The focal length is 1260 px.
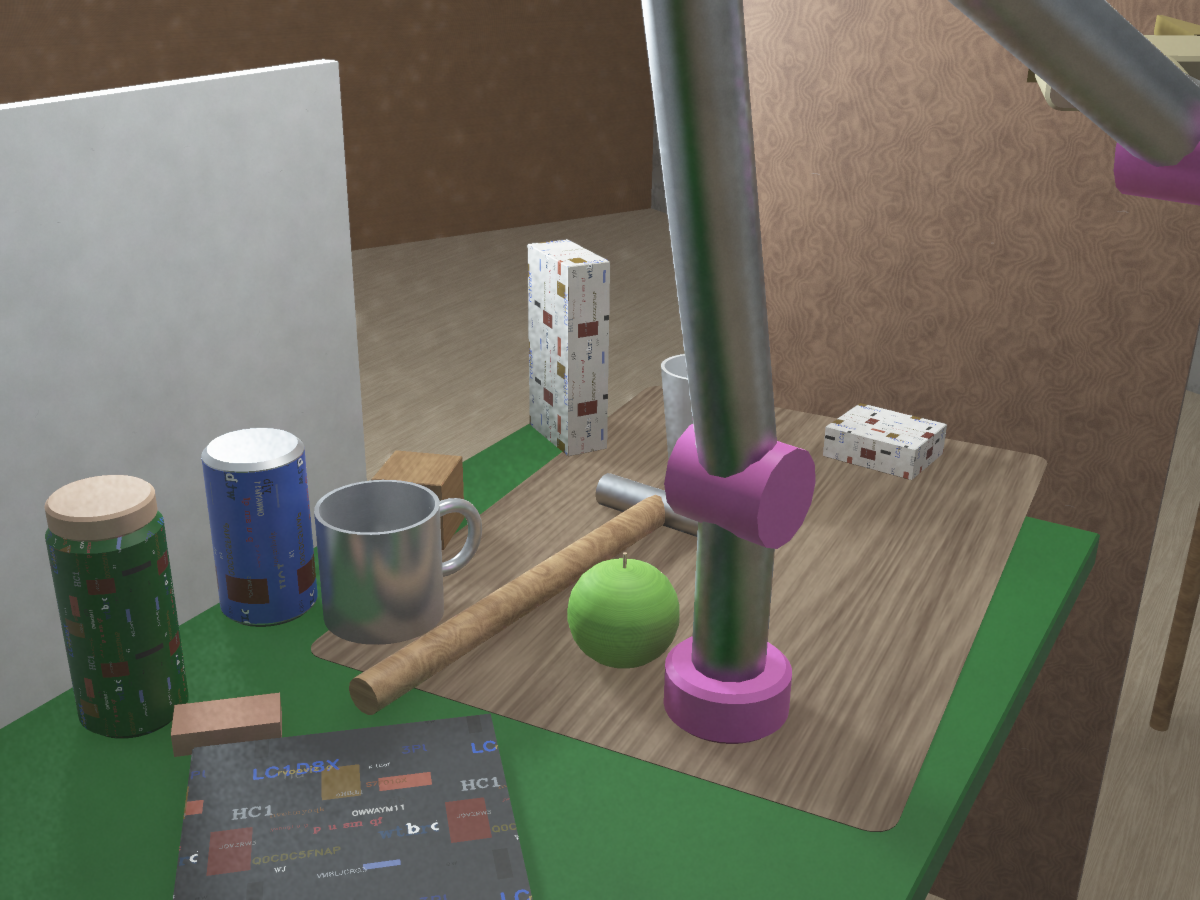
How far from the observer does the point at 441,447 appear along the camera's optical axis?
2.96m

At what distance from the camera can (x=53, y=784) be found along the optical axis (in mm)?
703

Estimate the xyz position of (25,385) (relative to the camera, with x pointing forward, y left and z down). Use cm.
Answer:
(102.2, 46.5, -5.2)

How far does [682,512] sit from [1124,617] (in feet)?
2.84

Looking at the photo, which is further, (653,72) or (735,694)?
(735,694)

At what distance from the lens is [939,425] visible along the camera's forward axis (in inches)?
44.07

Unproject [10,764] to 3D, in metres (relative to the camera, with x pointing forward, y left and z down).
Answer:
(0.719, 0.336, 0.179)

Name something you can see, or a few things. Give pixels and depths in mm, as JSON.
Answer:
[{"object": "block", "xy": [225, 722], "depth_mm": 733}, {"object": "hammer", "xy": [520, 593], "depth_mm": 855}]

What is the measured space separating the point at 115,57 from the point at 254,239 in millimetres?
3119

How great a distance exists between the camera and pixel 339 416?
136.6cm

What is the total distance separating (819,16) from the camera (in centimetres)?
133.5

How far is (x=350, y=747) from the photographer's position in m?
0.72

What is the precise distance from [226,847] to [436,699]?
0.569ft

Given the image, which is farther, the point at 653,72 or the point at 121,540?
the point at 121,540

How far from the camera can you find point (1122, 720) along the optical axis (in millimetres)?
2008

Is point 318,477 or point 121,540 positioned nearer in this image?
point 121,540

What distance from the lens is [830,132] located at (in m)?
1.37

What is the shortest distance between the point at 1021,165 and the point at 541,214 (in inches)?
149.23
